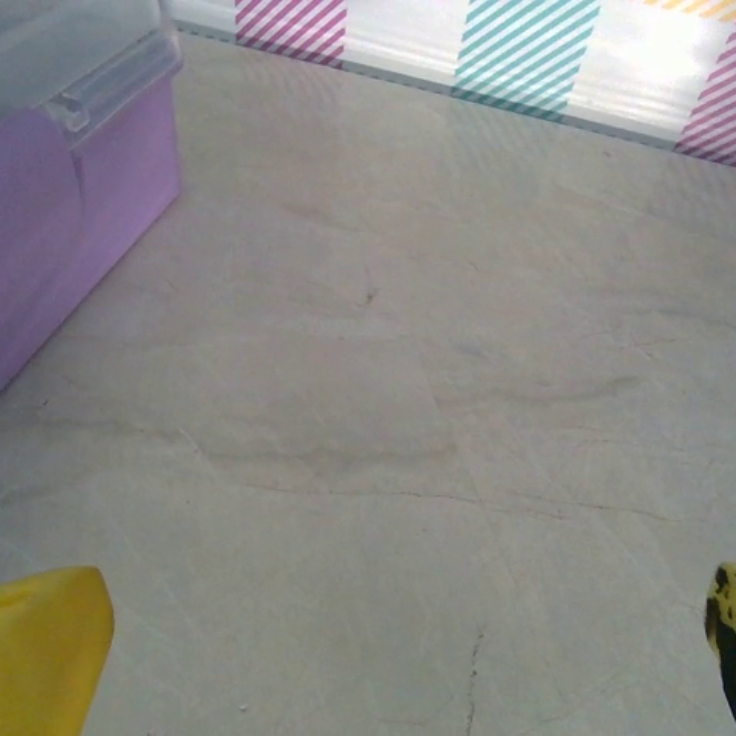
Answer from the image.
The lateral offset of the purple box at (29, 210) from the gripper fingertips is 0.117 meters left.
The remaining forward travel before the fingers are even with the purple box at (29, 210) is 0.121 meters.
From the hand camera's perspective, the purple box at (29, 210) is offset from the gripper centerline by 0.035 meters up.
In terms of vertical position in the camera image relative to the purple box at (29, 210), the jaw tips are further down.
